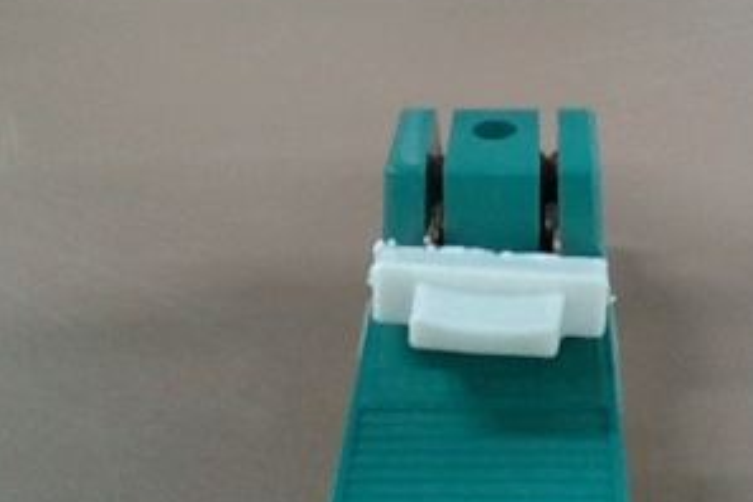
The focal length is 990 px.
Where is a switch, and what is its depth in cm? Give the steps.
Pixel: (485, 399)
Endpoints: (353, 392), (619, 392)
Apparent span = 619 − 353 = 266 px
Physical span ≈ 4.2 cm
Distance from the camera = focal length × physical span / apparent span = 990 × 4.2 / 266 = 15.6 cm
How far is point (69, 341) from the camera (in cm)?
21.8
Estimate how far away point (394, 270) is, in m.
0.15
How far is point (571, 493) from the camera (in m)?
0.14
